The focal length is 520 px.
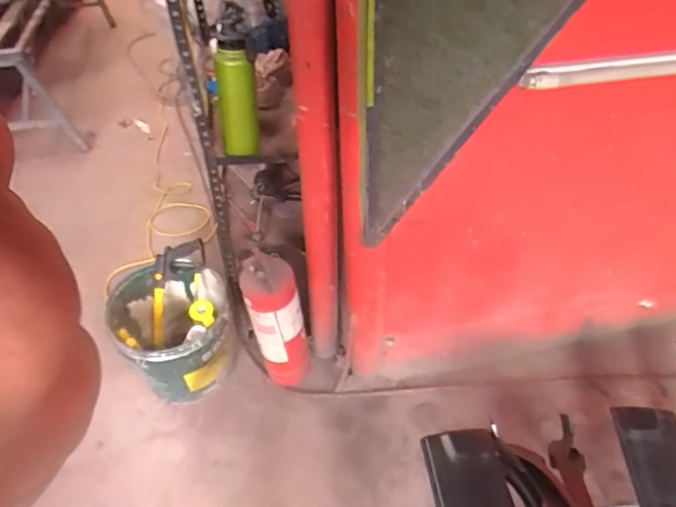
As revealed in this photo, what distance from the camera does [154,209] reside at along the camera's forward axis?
202.2 cm

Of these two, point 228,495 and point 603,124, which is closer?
point 603,124

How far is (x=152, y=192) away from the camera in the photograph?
80.47 inches

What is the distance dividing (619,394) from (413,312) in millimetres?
656

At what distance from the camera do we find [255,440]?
4.527ft

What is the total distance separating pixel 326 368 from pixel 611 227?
857 mm

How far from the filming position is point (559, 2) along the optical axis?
84.6cm

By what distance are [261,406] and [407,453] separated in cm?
41.5

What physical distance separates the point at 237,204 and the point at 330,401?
64.7 centimetres

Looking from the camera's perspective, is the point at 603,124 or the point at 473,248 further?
the point at 473,248

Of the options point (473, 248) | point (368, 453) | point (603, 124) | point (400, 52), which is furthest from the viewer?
point (368, 453)

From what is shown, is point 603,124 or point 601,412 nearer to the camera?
point 603,124

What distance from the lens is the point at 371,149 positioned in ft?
3.101

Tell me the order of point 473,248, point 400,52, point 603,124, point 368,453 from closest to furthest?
point 400,52
point 603,124
point 473,248
point 368,453

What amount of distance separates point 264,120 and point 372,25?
59.0 centimetres

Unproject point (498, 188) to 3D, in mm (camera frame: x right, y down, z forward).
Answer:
(352, -142, 1120)

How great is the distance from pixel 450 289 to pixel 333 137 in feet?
1.636

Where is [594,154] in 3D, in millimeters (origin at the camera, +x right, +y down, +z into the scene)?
(557, -214, 1101)

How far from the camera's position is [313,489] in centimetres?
130.9

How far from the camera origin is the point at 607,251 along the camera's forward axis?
132.5 cm

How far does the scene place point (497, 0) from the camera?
0.815 meters

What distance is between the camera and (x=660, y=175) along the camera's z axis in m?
1.179

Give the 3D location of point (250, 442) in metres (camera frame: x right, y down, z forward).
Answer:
(-0.232, 0.501, 1.378)
